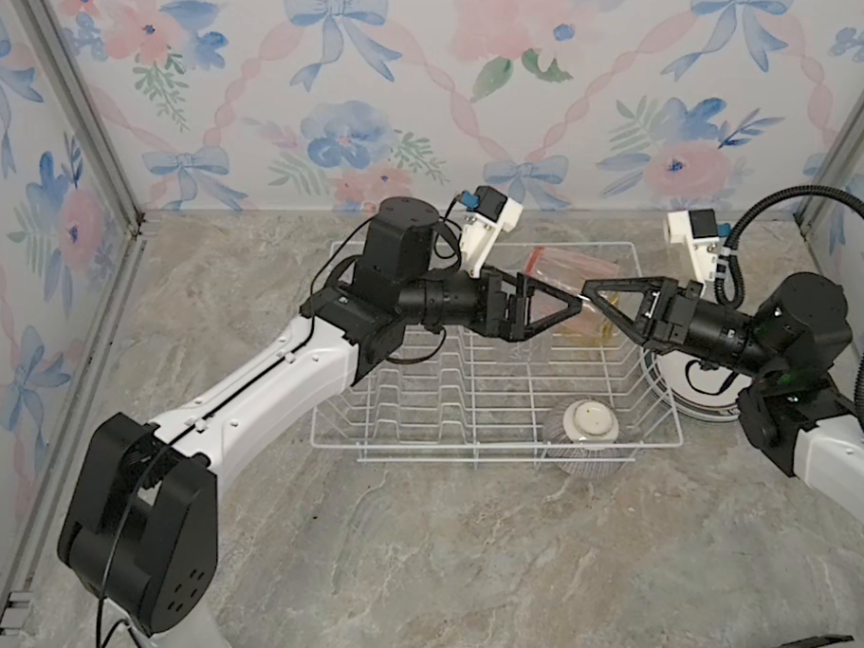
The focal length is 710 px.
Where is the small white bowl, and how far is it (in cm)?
(586, 420), 90.2 cm
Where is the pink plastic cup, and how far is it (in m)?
(562, 268), 1.166 m
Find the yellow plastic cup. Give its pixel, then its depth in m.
(599, 334), 0.709 m
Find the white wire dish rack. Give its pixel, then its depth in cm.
(585, 377), 102.7 cm
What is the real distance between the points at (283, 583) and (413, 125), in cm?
69.0
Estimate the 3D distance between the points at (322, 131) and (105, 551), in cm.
79.4
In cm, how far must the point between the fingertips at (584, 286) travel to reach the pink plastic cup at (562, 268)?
45.4
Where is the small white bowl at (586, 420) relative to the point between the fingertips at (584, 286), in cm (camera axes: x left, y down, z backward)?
-4.3, 17.0, -18.4
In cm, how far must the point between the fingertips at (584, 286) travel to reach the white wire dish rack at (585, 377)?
34.3
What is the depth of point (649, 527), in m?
0.89
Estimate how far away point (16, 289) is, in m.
0.91
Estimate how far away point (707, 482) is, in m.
0.93
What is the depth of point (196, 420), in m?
0.50
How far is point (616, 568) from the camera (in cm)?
86.1
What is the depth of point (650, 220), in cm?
123.5
